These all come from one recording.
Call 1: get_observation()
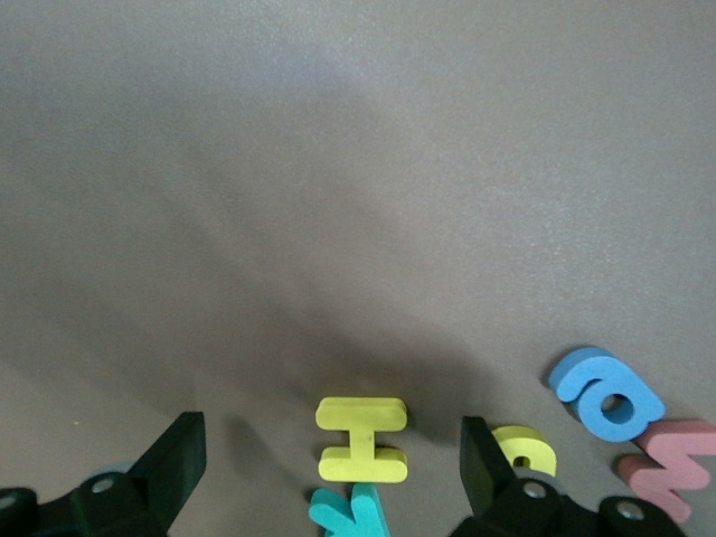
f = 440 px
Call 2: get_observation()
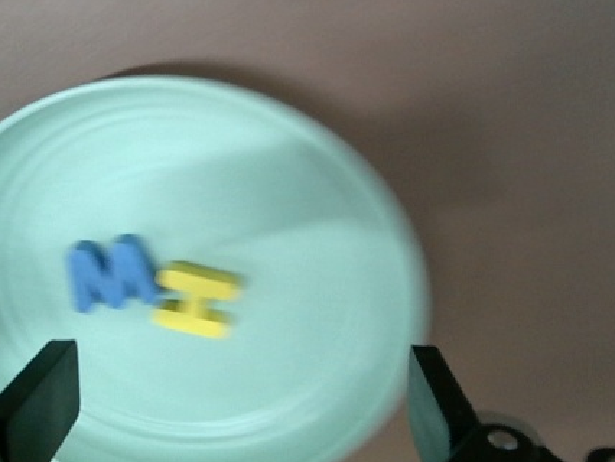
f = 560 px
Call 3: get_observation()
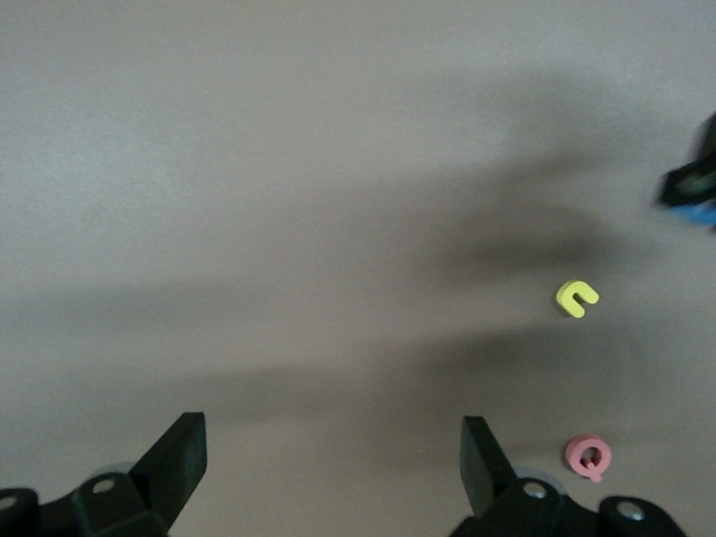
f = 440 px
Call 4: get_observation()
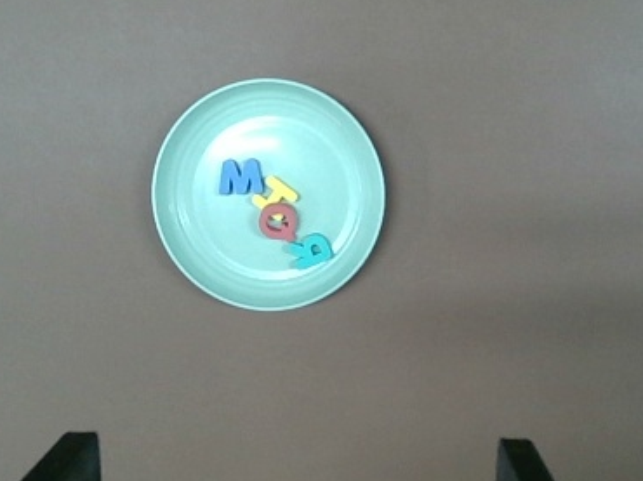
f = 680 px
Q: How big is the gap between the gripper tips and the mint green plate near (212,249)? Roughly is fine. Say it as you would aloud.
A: forty-five centimetres
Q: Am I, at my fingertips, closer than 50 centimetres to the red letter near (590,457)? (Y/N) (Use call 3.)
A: Y
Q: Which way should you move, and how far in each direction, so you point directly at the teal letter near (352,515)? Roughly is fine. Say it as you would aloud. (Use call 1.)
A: one centimetre to the right; three centimetres down
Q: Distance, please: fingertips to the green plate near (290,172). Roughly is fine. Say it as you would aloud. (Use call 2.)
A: eight centimetres
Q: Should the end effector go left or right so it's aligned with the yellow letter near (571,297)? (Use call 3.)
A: right
